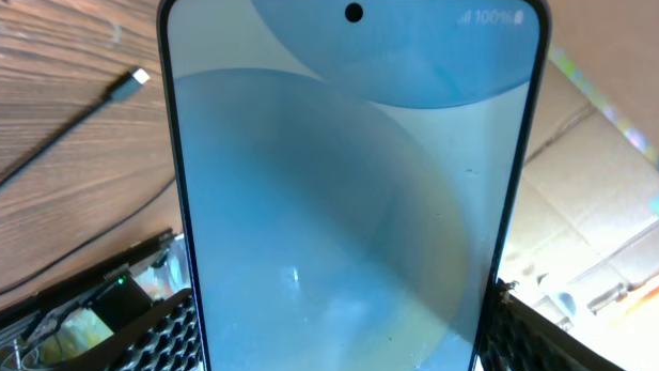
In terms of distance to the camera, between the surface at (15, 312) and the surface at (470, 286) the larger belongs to the surface at (15, 312).
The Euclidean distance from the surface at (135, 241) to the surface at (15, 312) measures 0.168 m.
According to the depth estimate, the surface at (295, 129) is 0.075 m from the camera.
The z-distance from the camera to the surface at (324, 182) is 0.079 m.
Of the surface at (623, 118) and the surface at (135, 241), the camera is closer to the surface at (135, 241).
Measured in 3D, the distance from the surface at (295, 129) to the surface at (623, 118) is 0.962 m.
